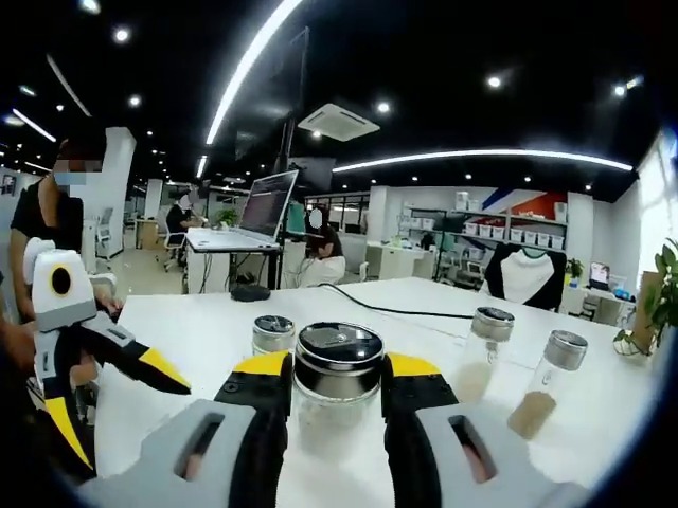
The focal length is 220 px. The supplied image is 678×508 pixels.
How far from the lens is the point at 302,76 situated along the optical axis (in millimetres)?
461

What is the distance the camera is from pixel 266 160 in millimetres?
4999

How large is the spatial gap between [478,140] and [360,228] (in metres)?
3.705

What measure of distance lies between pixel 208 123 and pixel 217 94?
3.612ft

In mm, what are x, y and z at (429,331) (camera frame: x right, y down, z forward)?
(200, 168, 432)

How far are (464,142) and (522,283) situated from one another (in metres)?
3.592

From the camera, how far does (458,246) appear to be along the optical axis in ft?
14.581

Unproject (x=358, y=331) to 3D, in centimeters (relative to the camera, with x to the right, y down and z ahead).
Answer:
(1.2, 4.3, 11.8)

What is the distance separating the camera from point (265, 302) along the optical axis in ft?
1.640

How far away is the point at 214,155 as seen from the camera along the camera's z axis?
484.9 centimetres

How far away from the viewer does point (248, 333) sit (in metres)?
0.339

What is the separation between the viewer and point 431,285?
0.937 m

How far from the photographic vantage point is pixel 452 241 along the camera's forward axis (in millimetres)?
3330

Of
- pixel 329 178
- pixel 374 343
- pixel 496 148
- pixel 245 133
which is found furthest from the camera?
pixel 496 148

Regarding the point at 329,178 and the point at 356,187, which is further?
the point at 356,187

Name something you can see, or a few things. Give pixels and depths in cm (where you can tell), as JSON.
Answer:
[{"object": "tall clear bottle", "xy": [479, 341]}, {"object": "black cable", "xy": [381, 310]}, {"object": "round silver metal lid", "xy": [337, 373], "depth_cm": 8.8}]

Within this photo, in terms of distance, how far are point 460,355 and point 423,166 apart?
5.432 m

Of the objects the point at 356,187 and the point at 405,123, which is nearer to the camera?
the point at 405,123
